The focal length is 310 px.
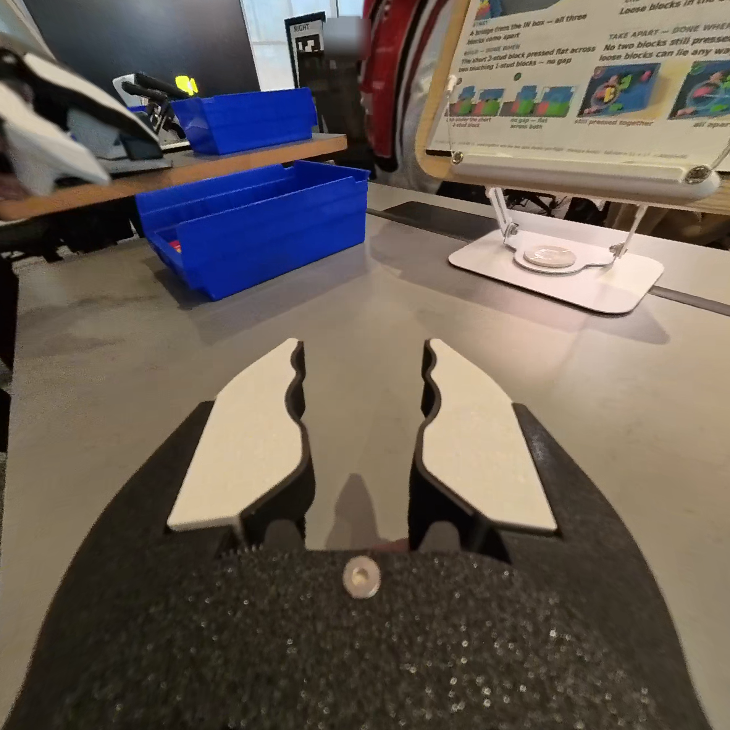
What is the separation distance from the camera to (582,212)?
5.912ft

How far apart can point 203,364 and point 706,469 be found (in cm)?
40.6

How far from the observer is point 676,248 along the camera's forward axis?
42.0 cm

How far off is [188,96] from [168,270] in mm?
775

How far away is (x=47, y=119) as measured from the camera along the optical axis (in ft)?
0.901

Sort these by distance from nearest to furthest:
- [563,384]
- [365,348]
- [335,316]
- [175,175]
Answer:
[563,384], [365,348], [335,316], [175,175]

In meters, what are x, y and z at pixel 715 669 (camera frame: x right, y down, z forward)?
(0.151, 0.131, 0.132)

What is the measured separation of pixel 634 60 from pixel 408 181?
78.4 centimetres

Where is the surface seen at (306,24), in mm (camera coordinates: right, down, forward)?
(-290, -1701, 1528)

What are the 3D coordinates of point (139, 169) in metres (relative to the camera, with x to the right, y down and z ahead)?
(-0.433, -0.376, 0.589)

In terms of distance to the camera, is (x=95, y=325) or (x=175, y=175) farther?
(x=175, y=175)

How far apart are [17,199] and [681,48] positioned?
566 millimetres

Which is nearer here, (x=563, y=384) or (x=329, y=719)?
(x=329, y=719)

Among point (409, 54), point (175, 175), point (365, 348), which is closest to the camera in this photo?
point (365, 348)

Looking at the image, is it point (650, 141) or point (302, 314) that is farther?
point (302, 314)

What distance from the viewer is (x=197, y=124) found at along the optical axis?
0.711 meters

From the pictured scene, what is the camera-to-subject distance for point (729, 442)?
0.683 feet

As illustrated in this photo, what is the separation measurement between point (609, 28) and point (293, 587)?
0.427 m

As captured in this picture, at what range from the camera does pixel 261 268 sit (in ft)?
1.387

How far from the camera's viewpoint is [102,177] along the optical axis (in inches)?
9.43

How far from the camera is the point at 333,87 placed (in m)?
1.552

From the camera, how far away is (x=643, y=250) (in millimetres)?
425

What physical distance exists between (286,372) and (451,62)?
16.49 inches
